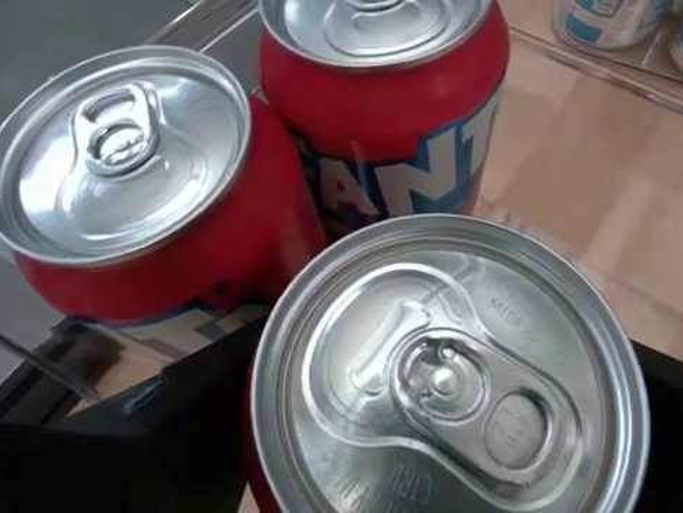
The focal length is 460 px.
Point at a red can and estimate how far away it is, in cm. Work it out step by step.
Position in the image: (147, 200)
Opposite edges: (1, 236), (292, 144)
Apparent size = sqrt((292 - 1)**2 + (236 - 144)**2) = 305 px
True size ~ 5.9 cm
Distance from the camera = focal length * true size / apparent size = 460 * 5.9 / 305 = 8.9 cm
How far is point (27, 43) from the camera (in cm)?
160.9
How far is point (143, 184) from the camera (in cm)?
8.7
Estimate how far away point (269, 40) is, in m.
0.107
